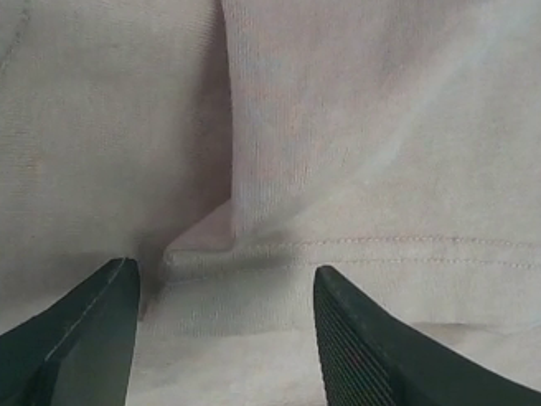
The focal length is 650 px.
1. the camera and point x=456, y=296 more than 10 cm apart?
yes
